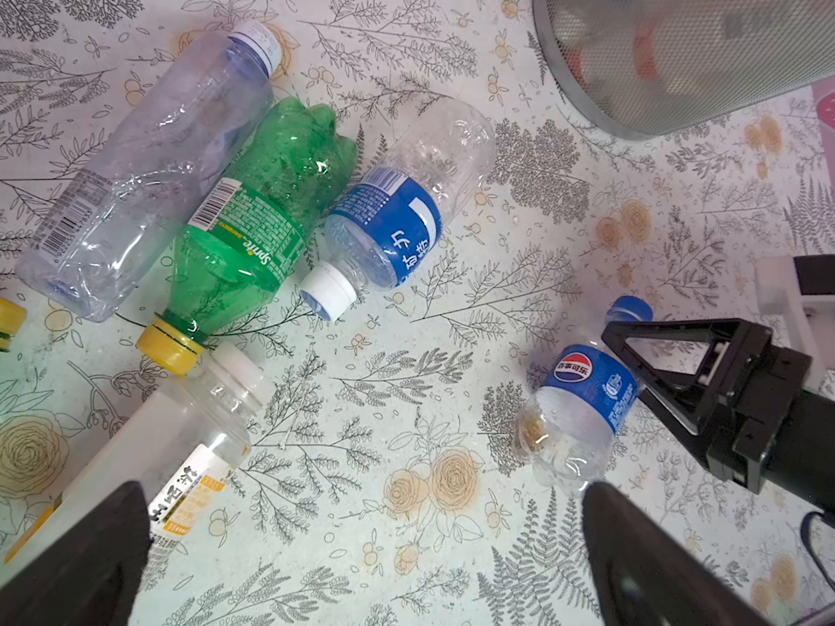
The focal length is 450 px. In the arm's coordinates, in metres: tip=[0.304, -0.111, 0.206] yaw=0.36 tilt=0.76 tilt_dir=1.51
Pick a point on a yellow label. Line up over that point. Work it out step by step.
Yellow label: pixel (186, 503)
Spot straight below the gripper: (258, 418)
Error right in the picture ≈ -0.033 m
Error up in the picture ≈ -0.033 m
Picture right, in the arm's axes = (cos(yaw), sin(yaw)) = (cos(0.36), sin(0.36)) = (0.936, 0.352)
Picture up, in the arm's axes = (-sin(yaw), cos(yaw)) = (-0.352, 0.936)
Move = error right · picture right + error up · picture up = -0.033 · (0.936, 0.352) + (-0.033) · (-0.352, 0.936) = (-0.019, -0.043) m
New position = tip + move = (0.304, -0.111) + (-0.019, -0.043) = (0.285, -0.154) m
Length of the move = √((-0.019)² + (-0.043)²) = 0.047 m
Lined up already (within 0.02 m)? 0.047 ≥ 0.02, so no
